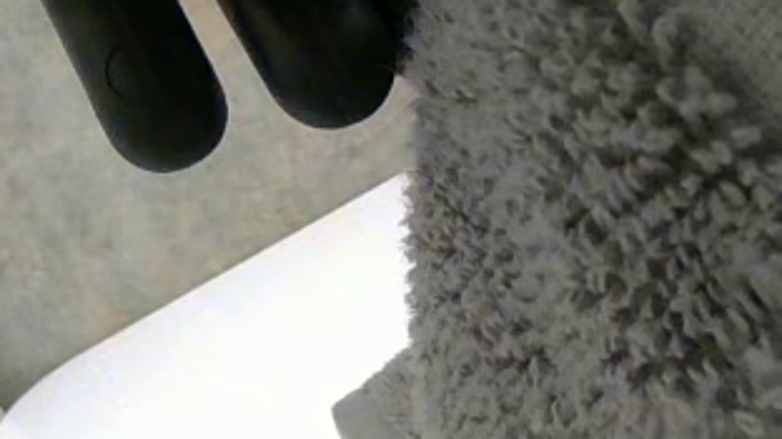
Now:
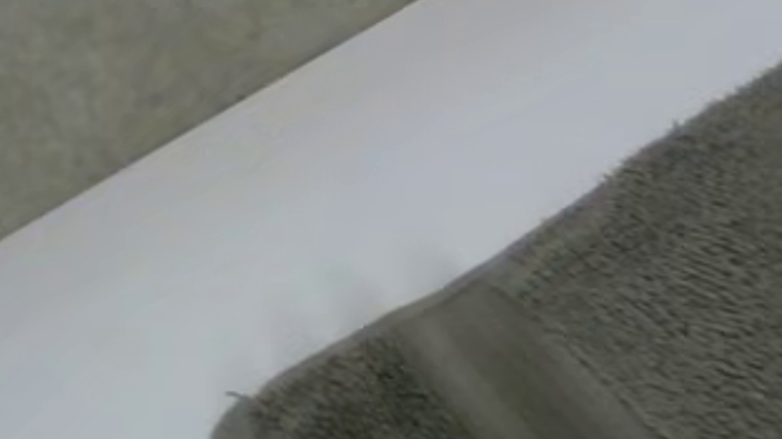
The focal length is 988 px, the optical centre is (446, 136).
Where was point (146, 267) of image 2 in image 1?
[353, 304]
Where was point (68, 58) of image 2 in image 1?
[276, 113]
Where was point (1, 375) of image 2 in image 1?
[221, 399]
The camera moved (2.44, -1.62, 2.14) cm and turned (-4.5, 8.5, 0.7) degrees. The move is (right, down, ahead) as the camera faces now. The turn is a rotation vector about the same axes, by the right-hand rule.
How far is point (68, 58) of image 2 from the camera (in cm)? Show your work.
Match in image 1: (276, 113)
Lens distortion: small
Without the rotation = (276, 113) rotated by (4.5, -8.5, -0.7) degrees = (118, 36)
Parallax in x = 118 − 68 = 50 px
Pixels from centre = 118 − 446 = -328 px
Depth = (focal length × move right − pixels from centre × move ahead) / parallax = (988 × 2.44 − (-328) × 2.14) / 50 = (2410.72 − (-701.92)) / 50 = 3112.64 / 50 = 62.3 cm
